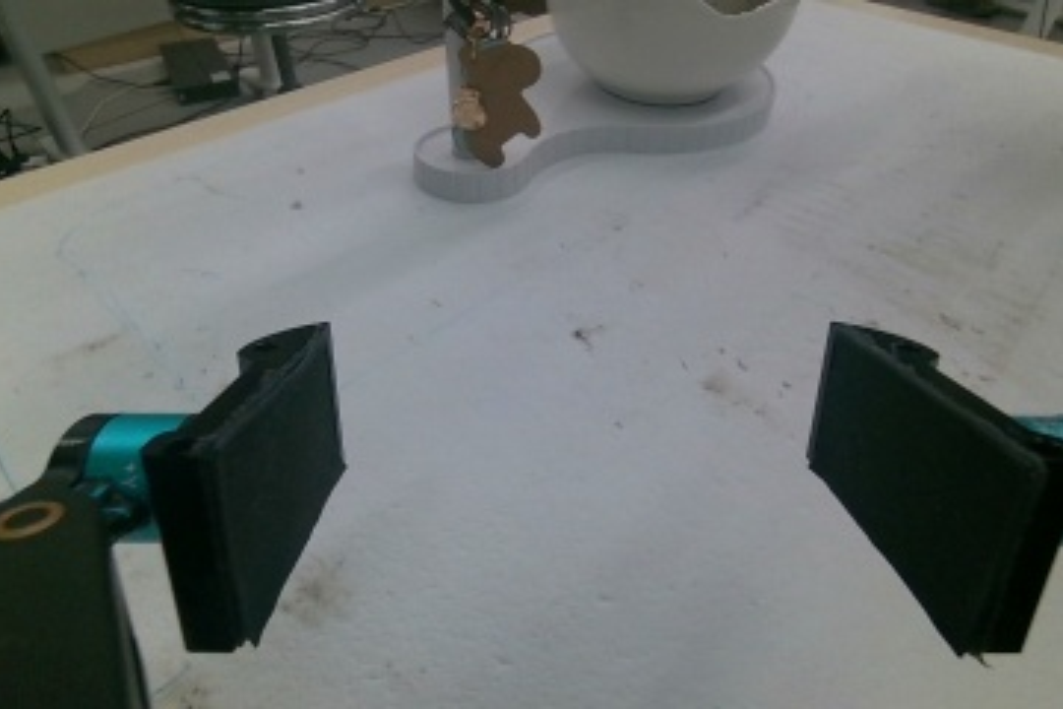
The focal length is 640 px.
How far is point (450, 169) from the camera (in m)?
0.303
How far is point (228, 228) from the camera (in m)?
0.288
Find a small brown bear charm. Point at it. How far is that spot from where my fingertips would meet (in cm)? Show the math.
Where the fingertips would meet: at (574, 397), depth ≈ 11.4 cm
Small brown bear charm: at (500, 66), depth ≈ 27.2 cm
Ahead = object depth - fingertip depth = 27.2 - 11.4 = 15.8 cm
Right of the fingertips ≈ -1.8 cm
Down from the fingertips ≈ -13.0 cm
Distance = √(ahead² + right² + down²) = √(15.8² + (-1.8)² + (-13.0)²) = 20.5 cm
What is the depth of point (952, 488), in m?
0.077
